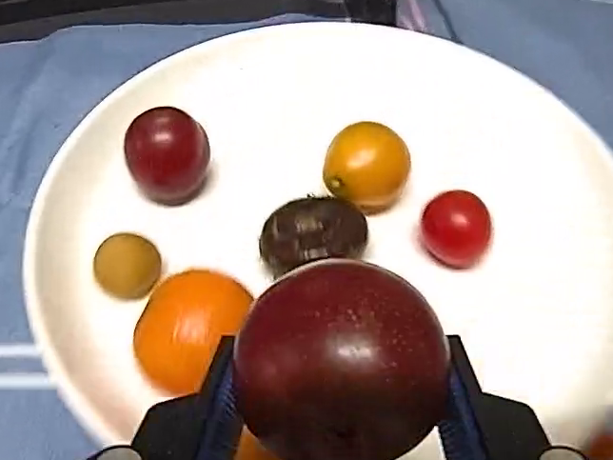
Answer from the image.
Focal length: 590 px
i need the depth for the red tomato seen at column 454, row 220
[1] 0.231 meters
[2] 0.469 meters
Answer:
1
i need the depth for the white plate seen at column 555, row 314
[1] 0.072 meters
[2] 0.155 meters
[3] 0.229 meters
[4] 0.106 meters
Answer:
3
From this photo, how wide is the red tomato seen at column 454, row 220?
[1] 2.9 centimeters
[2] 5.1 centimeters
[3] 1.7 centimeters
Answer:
1
